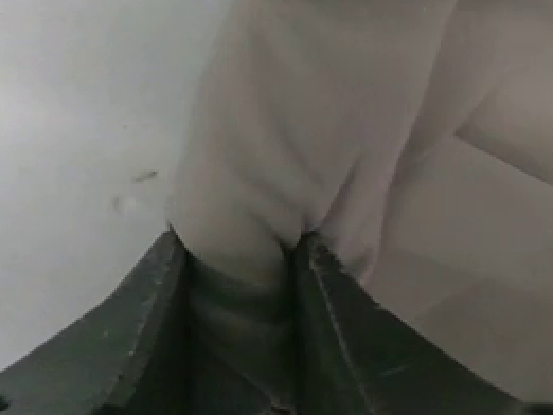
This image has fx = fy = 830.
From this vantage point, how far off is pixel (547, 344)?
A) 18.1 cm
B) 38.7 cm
A) 18.1 cm

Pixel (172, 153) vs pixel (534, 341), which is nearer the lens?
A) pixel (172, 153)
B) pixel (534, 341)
A) pixel (172, 153)

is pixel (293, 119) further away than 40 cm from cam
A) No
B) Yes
A) No

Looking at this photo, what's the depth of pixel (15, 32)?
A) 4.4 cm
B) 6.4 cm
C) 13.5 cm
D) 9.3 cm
C) 13.5 cm

